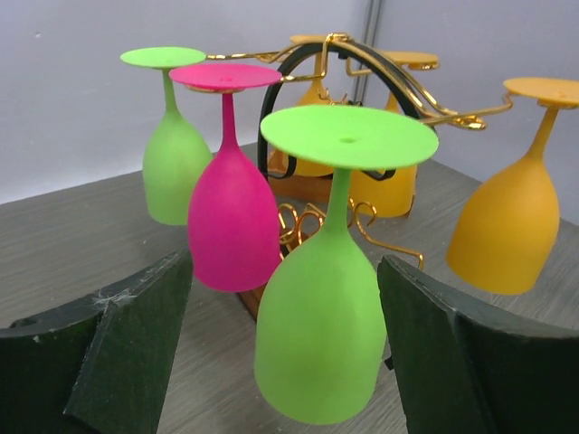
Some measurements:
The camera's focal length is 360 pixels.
Tell me the sideways offset of the stem located at (536,151) relative to the end effector. right: 0.202 metres
Tool tip moves 0.2 metres along its heading. Still short of the stem located at (536,151) afterwards? no
